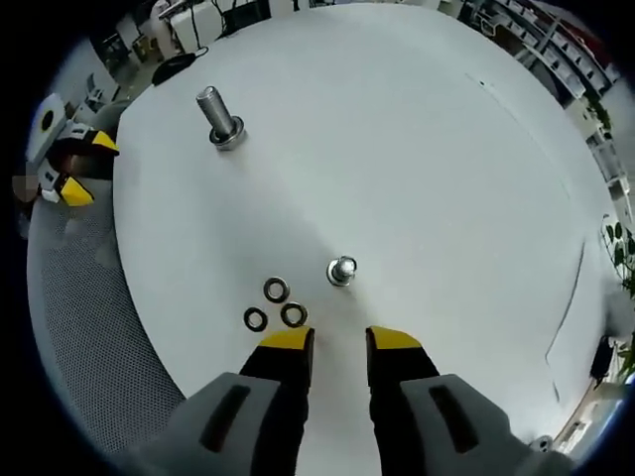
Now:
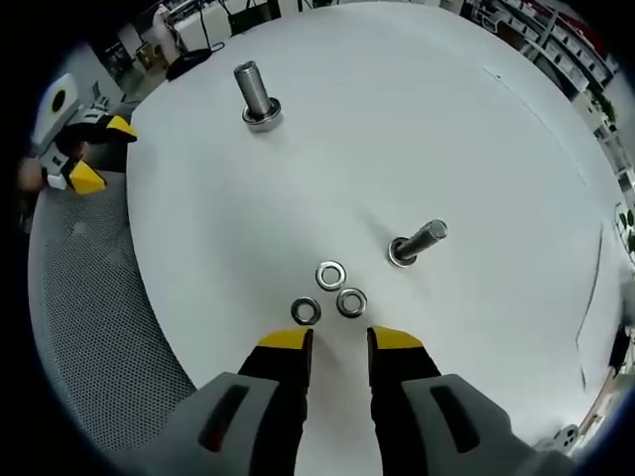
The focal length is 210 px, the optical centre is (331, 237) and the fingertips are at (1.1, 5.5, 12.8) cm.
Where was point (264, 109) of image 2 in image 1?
[228, 129]
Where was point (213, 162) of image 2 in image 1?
[185, 178]
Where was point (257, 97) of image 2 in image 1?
[220, 119]
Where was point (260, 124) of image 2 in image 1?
[225, 144]
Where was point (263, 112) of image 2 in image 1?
[227, 132]
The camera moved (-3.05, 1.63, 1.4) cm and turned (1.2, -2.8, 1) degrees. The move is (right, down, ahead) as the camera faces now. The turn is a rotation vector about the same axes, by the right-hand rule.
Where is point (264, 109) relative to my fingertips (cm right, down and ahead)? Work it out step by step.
Same point in image 1: (228, 129)
Lens distortion: too large to triangulate
Estimated depth ≈ 15.0 cm
Right of the camera ≈ -5.8 cm
Down from the camera ≈ -11.0 cm
From the fingertips = (right, down, depth) - fingertips = (-5.8, -11.0, 15.0) - (1.1, 5.5, 12.8) = (-6.9, -16.5, 2.2) cm
Between the fingers? no
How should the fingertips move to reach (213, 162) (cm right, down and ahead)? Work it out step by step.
Same point in image 1: (185, 178)
Lens distortion: significant, but it mostly cancels in the depth
Without the rotation = (185, 178) rotated by (-1.2, 2.8, -1) degrees = (200, 187)
Parallax in y = 187 - 162 = 25 px
Pixels from centre = 187 - 237 = -50 px
Depth = (focal length · move down - pixels from centre · move ahead) / parallax = (210 · 1.63 - (-50) · 1.4) / 25 = (342.3 - (-70)) / 25 = 412.3 / 25 = 16.5 cm
Right of the camera ≈ -11.0 cm
Down from the camera ≈ -7.0 cm
From the fingertips = (right, down, depth) - fingertips = (-11.0, -7.0, 16.5) - (1.1, 5.5, 12.8) = (-12.1, -12.5, 3.7) cm
Between the fingers? no
